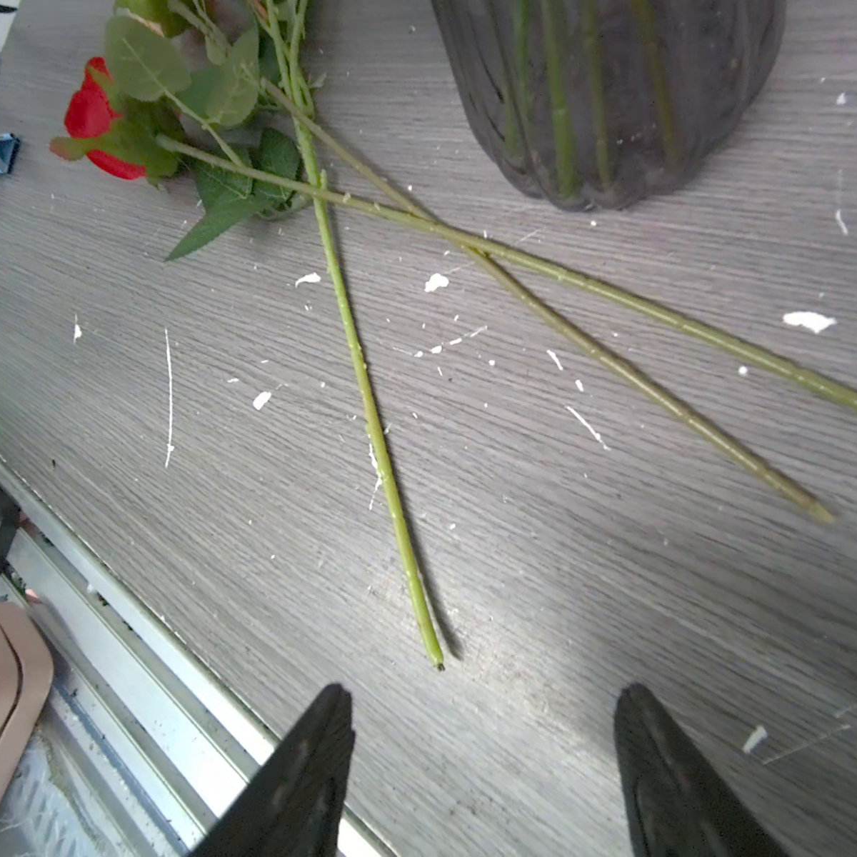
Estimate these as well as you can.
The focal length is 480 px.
- If the red rose at (91, 114) must end up exactly halfway across the photo, which way does it travel, left or right?
- right
- If a crop box centered on the green stem at (300, 91) were slid until it was centered on the red rose at (91, 114), would it slide left or right?
- left
